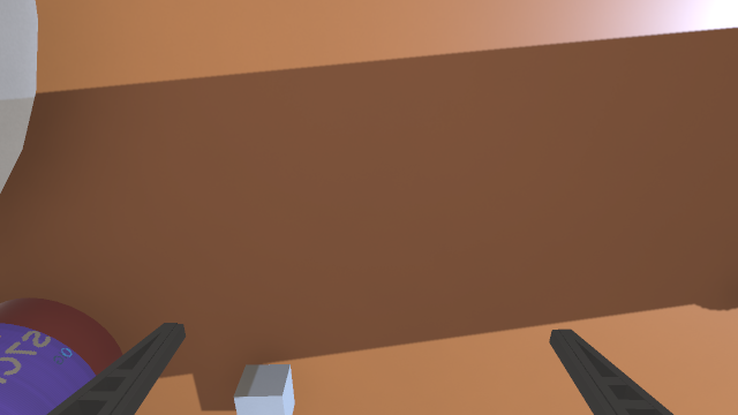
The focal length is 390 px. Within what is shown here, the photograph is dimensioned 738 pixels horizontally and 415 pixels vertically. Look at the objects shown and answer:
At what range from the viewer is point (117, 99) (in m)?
0.12

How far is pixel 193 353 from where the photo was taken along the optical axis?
0.16 metres

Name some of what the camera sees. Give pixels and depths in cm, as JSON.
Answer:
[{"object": "block", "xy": [265, 390], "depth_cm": 15.1}]

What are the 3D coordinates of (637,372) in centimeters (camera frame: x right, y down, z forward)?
(11.4, 7.0, 16.4)

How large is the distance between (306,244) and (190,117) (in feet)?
0.19

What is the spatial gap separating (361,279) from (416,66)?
7.8 cm

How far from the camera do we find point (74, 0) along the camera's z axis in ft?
0.36

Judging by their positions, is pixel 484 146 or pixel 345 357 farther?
pixel 345 357

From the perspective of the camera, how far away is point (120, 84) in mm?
120

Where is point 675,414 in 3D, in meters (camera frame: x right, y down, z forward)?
(0.137, 0.093, 0.174)

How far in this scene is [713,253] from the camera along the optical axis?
0.466 feet

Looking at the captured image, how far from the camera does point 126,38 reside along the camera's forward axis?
115mm

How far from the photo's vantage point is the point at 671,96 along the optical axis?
4.75 inches

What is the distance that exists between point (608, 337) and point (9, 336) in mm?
222

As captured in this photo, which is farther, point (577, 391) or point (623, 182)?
point (577, 391)

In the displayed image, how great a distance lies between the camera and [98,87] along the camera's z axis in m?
0.12

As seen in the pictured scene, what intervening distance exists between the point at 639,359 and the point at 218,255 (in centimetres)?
17.5

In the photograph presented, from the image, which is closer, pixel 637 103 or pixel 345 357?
pixel 637 103
